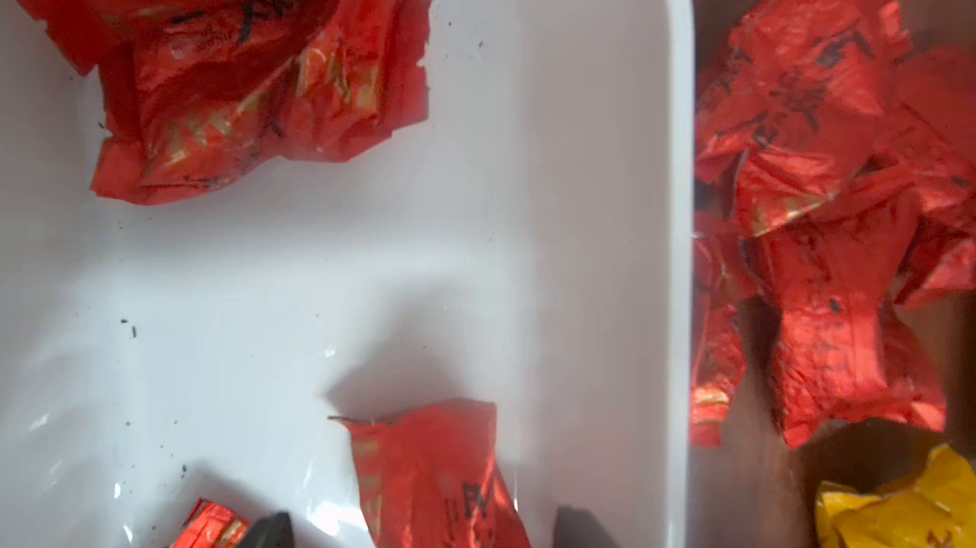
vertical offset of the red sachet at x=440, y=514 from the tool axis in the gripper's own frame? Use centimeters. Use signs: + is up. -4.2
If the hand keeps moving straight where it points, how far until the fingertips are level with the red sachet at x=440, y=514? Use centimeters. 3.2
